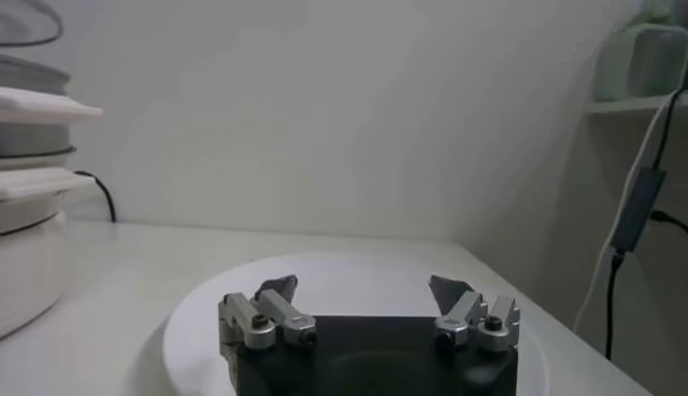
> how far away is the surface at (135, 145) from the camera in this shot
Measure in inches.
Approximately 23.6in.
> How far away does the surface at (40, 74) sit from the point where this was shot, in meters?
It's roughly 0.294m from the lens.
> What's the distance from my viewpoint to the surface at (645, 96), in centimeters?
The camera is 61.7cm from the surface at (645, 96).
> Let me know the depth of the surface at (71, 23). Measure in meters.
Approximately 0.561m.
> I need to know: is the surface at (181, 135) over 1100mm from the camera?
no
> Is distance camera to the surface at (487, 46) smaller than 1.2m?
yes
